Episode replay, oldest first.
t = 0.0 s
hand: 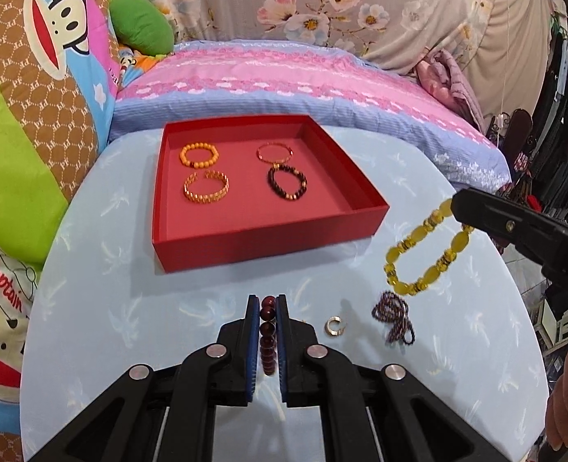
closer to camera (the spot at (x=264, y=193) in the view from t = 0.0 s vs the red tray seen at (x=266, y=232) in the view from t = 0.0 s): The red tray seen at (x=266, y=232) in the view from t = 0.0 s.
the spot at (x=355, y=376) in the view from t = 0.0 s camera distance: 6.5 centimetres.
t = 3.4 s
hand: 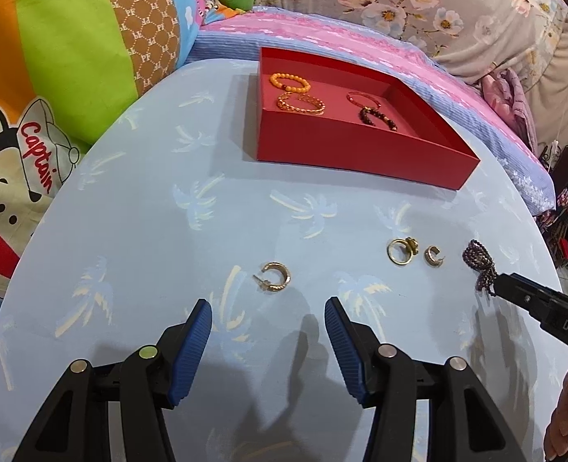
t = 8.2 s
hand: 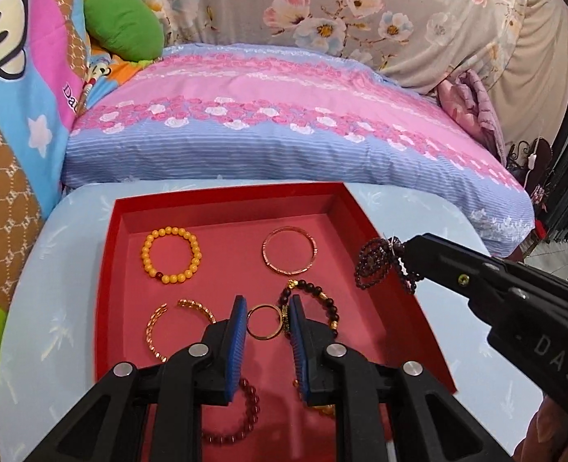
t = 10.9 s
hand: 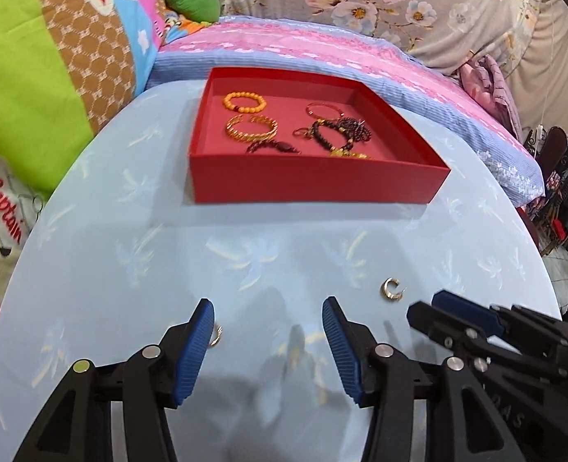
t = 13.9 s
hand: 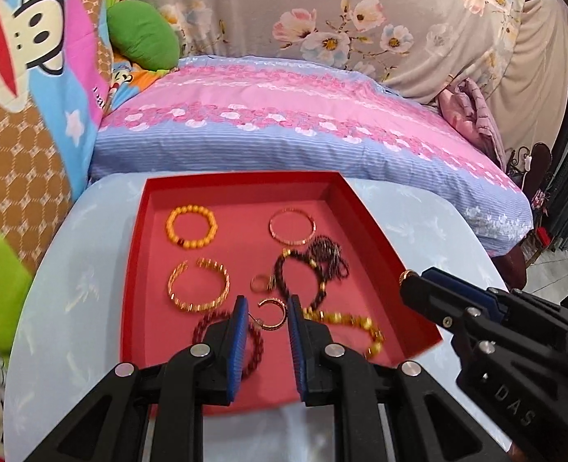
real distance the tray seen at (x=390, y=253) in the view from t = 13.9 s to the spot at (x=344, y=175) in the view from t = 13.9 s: 24.3 centimetres.
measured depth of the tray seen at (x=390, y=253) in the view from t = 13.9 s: 23.6 centimetres.
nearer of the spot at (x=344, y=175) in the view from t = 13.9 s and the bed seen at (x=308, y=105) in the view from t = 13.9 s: The spot at (x=344, y=175) in the view from t = 13.9 s.
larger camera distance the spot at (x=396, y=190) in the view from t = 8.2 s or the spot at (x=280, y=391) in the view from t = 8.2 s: The spot at (x=396, y=190) in the view from t = 8.2 s.
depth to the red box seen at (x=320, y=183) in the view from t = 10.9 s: 20.1 centimetres.
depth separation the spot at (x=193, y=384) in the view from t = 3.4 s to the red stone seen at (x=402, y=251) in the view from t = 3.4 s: 7.7 centimetres.
